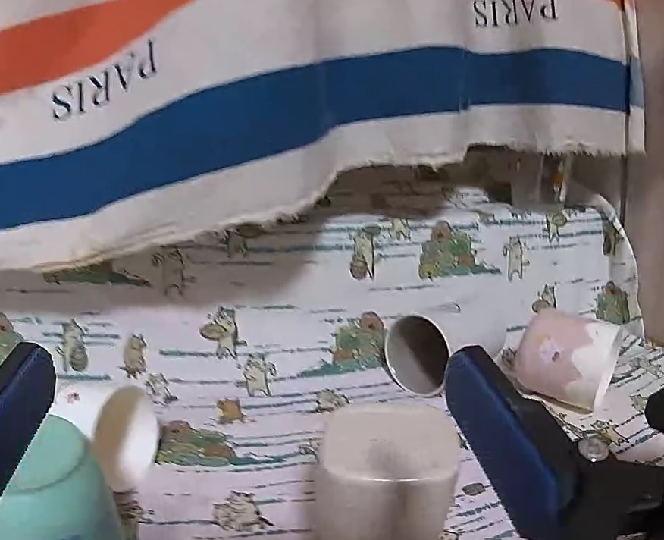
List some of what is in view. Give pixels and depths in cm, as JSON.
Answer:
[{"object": "mint cup", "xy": [55, 525], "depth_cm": 16.6}, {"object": "cream cup", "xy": [382, 501], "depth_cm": 18.2}, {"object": "small white cup", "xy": [123, 433], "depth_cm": 30.9}, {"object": "cat-print cloth", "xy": [249, 463], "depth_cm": 33.2}]

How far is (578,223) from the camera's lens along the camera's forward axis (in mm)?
565

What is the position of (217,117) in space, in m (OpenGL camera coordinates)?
(-0.084, 0.112, -0.324)

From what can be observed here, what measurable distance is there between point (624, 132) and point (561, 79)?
0.483ft

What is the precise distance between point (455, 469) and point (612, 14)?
57.1 cm

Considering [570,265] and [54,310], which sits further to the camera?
[570,265]

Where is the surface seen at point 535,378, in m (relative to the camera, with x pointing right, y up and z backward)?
(0.196, -0.106, -0.408)

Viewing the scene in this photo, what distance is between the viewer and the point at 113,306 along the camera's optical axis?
424mm

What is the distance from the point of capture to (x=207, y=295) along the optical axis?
452mm

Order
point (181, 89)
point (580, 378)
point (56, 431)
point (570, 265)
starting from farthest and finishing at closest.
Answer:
point (570, 265)
point (580, 378)
point (181, 89)
point (56, 431)

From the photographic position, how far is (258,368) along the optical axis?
1.515 ft

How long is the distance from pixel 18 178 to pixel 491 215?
0.503 m

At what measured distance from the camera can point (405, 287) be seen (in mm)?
507

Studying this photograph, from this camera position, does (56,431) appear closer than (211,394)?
Yes

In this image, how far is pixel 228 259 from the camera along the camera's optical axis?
1.479 ft

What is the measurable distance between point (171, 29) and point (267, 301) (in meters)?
0.275

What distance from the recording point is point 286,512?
0.282 metres

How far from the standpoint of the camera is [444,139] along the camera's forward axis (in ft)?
1.366
